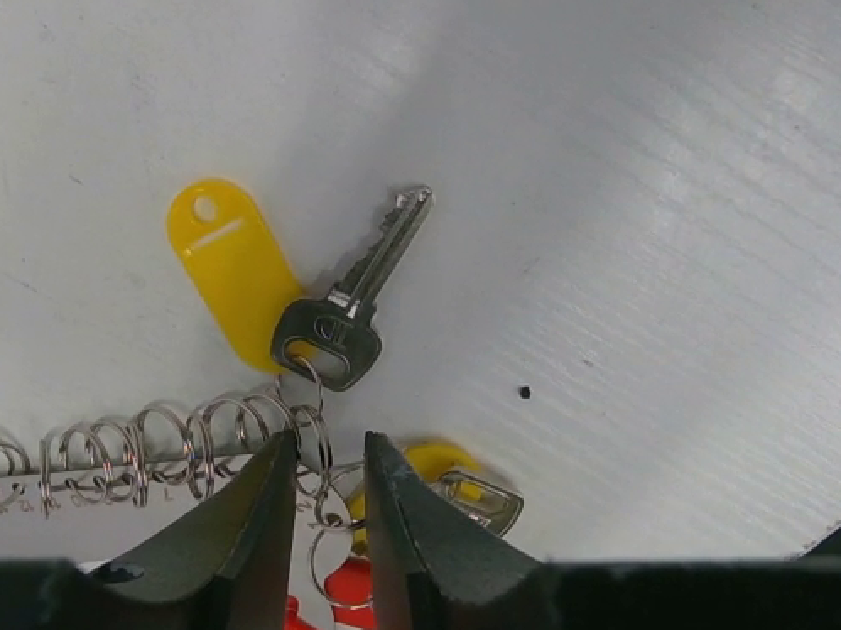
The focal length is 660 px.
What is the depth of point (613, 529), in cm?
15.9
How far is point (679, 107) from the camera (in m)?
0.114
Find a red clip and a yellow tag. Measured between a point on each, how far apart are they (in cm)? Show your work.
Red clip: pixel (350, 586), depth ≈ 18.3 cm
Yellow tag: pixel (222, 240), depth ≈ 14.3 cm
Gap in the image plane ≈ 9.3 cm
Depth gap = 18.3 - 14.3 = 4.0 cm
Distance = sqrt(gap in the image plane^2 + depth gap^2) = sqrt(9.3^2 + 4.0^2) = 10.1 cm
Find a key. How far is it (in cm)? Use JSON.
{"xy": [330, 325], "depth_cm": 14.5}
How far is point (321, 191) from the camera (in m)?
0.136
